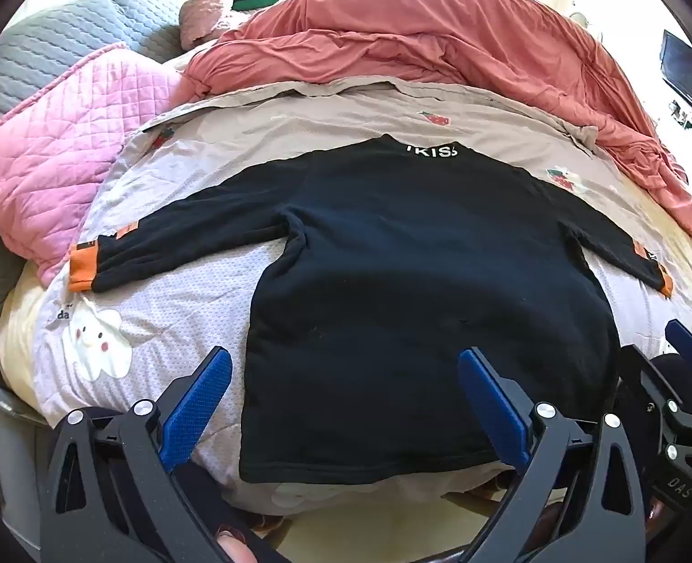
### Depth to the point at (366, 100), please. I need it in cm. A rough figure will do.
I'd say 51 centimetres.

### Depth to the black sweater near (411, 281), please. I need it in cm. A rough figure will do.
I'd say 25 centimetres.

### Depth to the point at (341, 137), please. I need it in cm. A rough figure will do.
I'd say 43 centimetres.

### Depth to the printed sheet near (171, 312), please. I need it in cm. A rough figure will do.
I'd say 25 centimetres.

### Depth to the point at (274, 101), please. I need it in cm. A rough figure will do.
I'd say 50 centimetres.

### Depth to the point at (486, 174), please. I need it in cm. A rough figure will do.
I'd say 38 centimetres.

